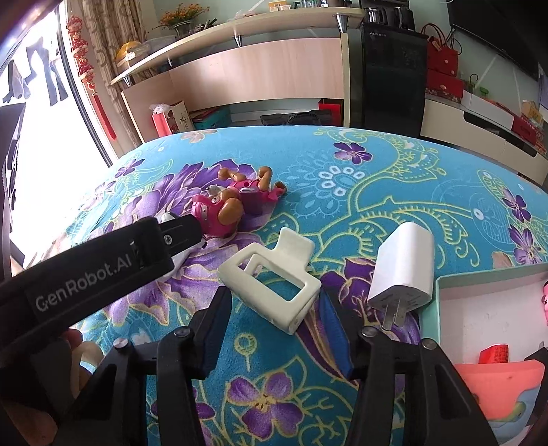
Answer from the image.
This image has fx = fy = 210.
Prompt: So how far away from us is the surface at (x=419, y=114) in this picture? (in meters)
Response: 0.819

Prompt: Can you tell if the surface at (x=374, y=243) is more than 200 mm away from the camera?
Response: no

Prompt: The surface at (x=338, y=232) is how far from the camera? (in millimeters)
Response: 157

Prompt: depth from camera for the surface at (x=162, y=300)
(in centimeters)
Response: 13.7

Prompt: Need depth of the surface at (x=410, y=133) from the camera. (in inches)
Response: 36.0

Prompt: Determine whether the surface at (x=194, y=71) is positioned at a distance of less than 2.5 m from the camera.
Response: yes

